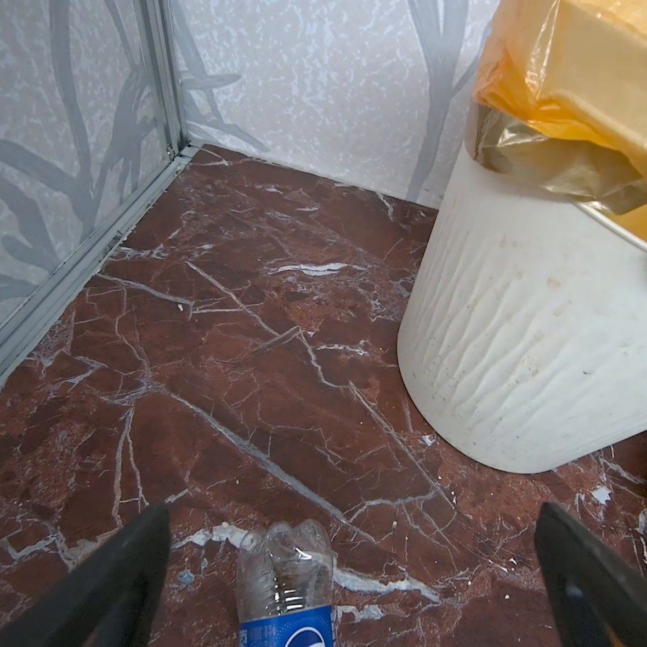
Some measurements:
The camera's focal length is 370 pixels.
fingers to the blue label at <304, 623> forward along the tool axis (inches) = 2
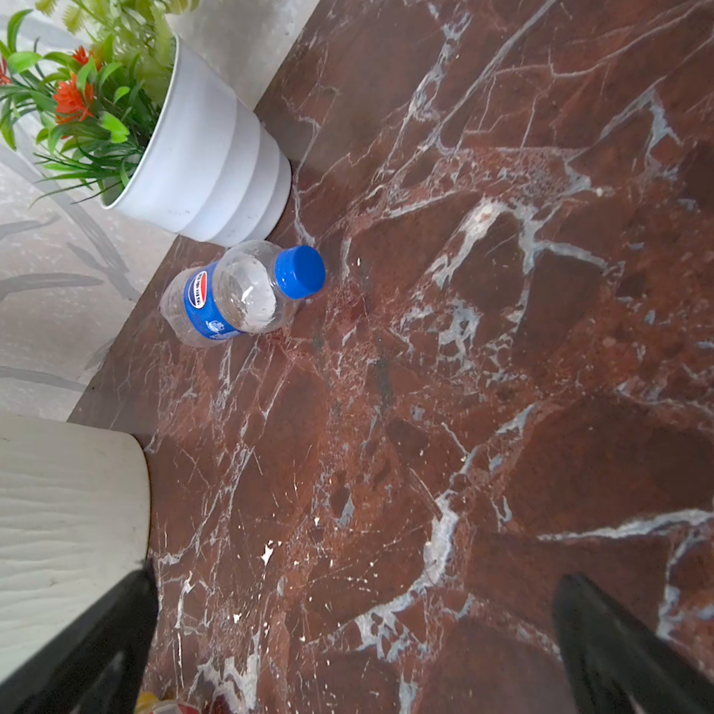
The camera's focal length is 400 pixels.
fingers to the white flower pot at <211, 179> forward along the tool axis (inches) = 10
